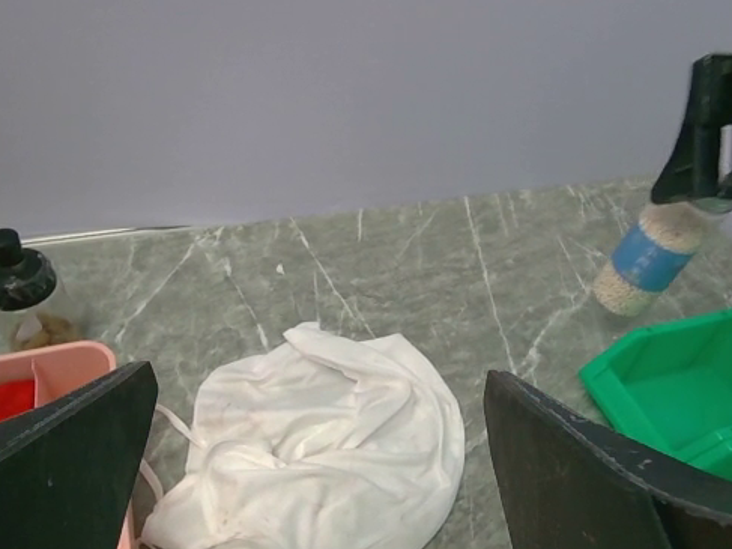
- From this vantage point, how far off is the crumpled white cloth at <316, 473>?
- Approx. 464 mm
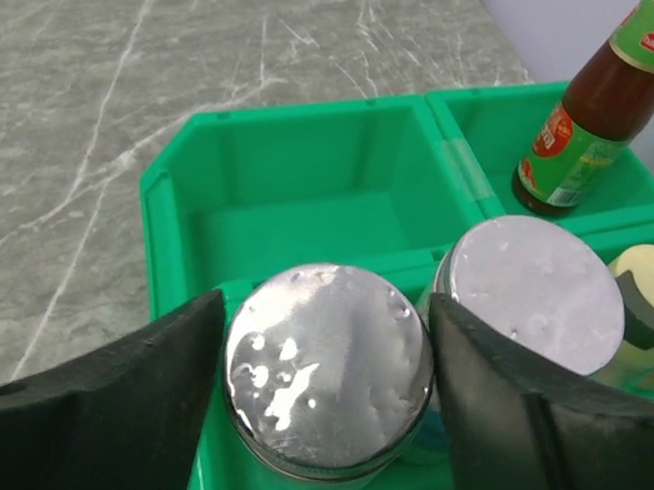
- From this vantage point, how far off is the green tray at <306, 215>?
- Approx. 341 mm
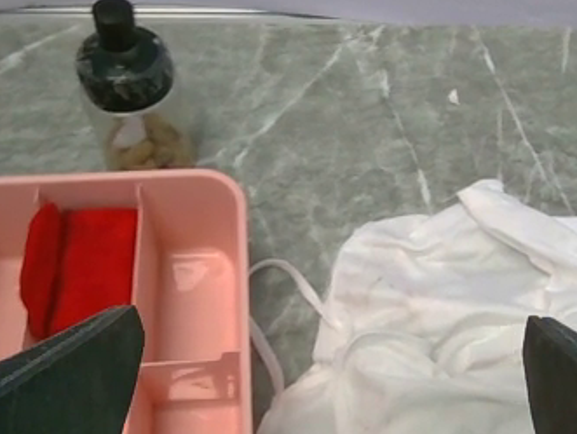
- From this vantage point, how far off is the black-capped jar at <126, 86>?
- Approx. 435 mm
